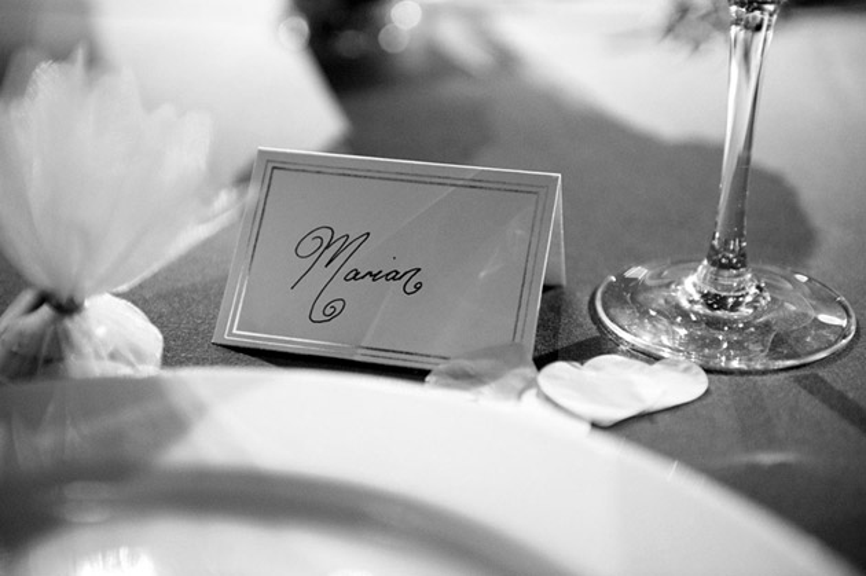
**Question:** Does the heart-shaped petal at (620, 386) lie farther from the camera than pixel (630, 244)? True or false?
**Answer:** False.

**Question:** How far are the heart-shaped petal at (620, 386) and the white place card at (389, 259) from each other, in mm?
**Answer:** The distance is about 73 mm.

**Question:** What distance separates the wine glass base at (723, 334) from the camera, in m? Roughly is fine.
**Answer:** The camera is 0.44 m from the wine glass base at (723, 334).

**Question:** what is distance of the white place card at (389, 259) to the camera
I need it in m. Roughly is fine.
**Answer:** It's roughly 0.44 m from the lens.

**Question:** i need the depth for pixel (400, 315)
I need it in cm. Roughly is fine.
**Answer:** 43 cm, roughly.

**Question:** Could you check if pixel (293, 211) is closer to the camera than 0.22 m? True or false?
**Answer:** False.

